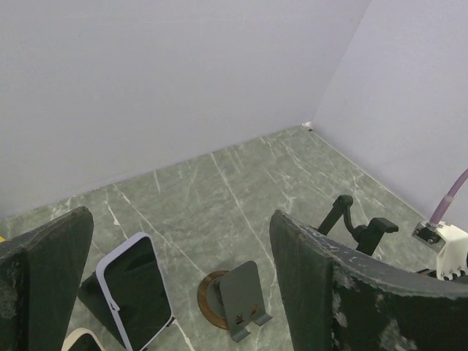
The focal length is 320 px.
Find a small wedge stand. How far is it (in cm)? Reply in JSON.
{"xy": [231, 303], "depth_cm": 43.7}
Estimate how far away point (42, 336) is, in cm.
10.1
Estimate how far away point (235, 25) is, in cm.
55.3
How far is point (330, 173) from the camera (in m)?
0.762
